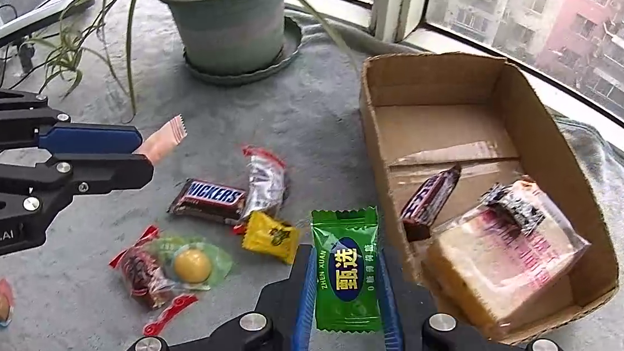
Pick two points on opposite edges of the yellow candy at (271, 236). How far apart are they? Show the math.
Real span: about 2.7 cm
Opposite edges: (265, 254), (277, 220)
Span in the image = sqrt((277 - 265)^2 + (254 - 220)^2) = 36 px
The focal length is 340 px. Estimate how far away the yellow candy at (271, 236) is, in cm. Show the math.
Depth = focal length * real span / span in the image = 340 * 2.7 / 36 = 25.5 cm
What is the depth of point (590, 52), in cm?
31.6
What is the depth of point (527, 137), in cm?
31.1
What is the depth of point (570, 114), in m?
0.355
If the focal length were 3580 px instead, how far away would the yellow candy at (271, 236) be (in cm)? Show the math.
Depth = focal length * real span / span in the image = 3580 * 2.7 / 36 = 268.5 cm
